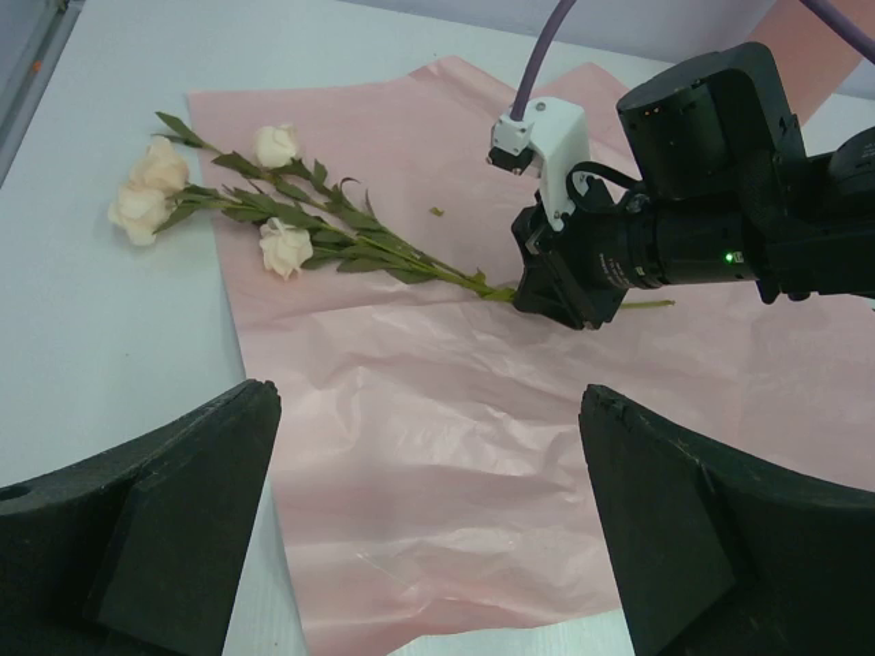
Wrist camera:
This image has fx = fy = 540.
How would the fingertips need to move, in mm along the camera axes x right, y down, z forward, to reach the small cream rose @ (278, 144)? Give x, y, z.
-136, -180, 314
